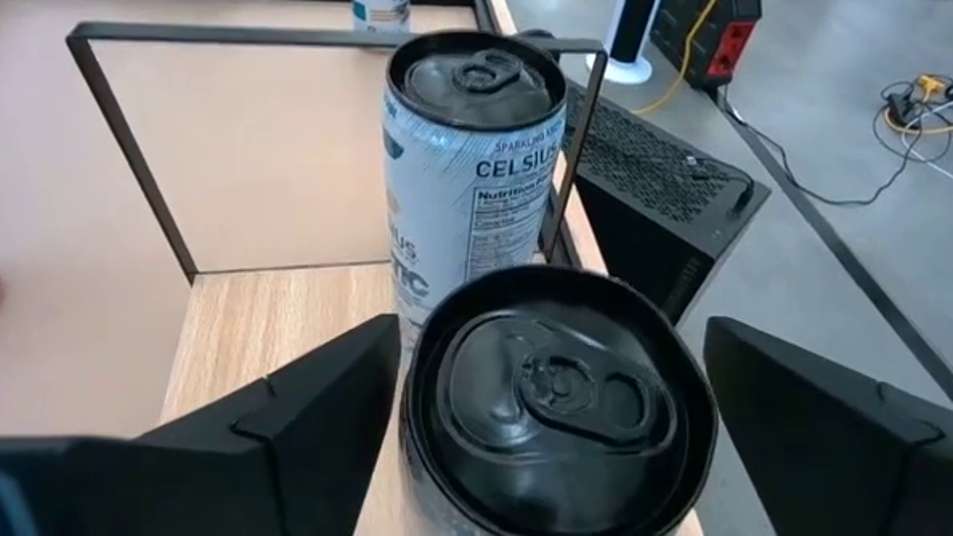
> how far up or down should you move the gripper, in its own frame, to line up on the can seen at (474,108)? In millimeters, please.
up: 42 mm
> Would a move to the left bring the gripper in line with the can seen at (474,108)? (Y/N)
Y
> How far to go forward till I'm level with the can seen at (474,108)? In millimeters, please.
56 mm
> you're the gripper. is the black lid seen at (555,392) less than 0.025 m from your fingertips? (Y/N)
Y
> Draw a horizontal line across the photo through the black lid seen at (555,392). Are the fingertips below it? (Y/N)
N
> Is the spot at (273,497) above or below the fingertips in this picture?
below
